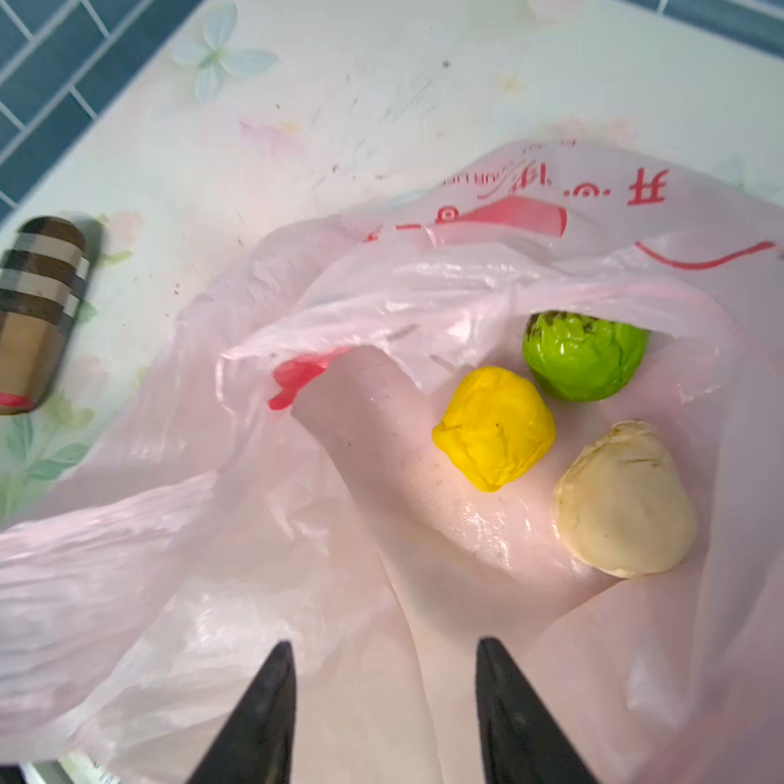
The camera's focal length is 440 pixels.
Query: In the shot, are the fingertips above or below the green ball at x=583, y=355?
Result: below
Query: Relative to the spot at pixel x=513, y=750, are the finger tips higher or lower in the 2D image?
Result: higher
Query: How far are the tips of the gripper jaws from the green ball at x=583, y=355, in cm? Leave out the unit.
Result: 20.3
